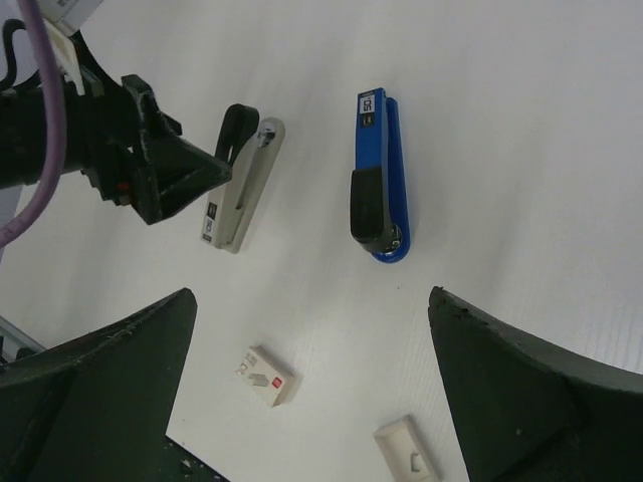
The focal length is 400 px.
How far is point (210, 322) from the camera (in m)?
0.434
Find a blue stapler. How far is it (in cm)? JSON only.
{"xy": [380, 228], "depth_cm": 29.5}
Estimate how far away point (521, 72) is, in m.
0.319
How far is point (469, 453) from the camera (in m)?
0.110
